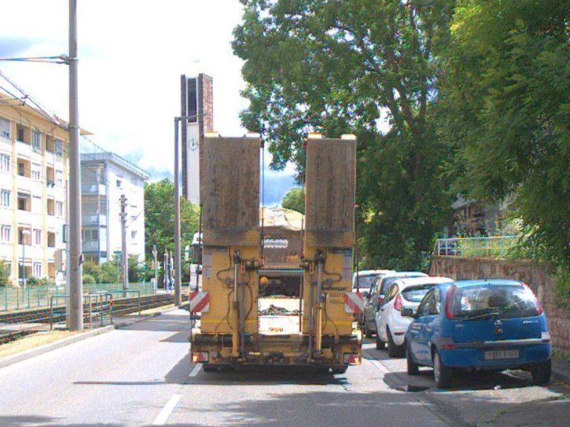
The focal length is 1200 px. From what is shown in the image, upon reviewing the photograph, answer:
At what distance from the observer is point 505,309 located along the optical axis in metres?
16.8

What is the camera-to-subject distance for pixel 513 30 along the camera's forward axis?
10651mm

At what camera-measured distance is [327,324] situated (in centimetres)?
1722

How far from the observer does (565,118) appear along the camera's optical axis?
966 centimetres

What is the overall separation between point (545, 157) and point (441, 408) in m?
5.16

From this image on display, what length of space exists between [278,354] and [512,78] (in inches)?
317

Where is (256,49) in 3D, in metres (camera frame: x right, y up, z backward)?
(-0.91, 4.97, -38.46)

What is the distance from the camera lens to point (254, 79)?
146ft

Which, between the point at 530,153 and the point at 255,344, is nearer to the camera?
the point at 530,153

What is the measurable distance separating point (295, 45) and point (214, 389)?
2221cm

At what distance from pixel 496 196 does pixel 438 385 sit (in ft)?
22.9

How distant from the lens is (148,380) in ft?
58.1

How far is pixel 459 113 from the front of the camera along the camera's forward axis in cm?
1079

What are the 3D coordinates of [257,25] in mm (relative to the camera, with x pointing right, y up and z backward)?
(-858, 5637, -37987)

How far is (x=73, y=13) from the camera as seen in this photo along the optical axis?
32432 millimetres

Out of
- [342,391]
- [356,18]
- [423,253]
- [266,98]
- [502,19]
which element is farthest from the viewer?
[266,98]

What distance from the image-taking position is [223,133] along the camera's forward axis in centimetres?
1733

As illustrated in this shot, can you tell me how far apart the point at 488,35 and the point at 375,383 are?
794 centimetres

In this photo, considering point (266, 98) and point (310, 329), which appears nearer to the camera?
point (310, 329)

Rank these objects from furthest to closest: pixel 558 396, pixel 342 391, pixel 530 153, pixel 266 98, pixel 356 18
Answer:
pixel 266 98 → pixel 356 18 → pixel 342 391 → pixel 558 396 → pixel 530 153

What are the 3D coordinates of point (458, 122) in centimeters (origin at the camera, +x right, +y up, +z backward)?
(158, 79, -1100)

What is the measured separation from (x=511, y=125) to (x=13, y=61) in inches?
954
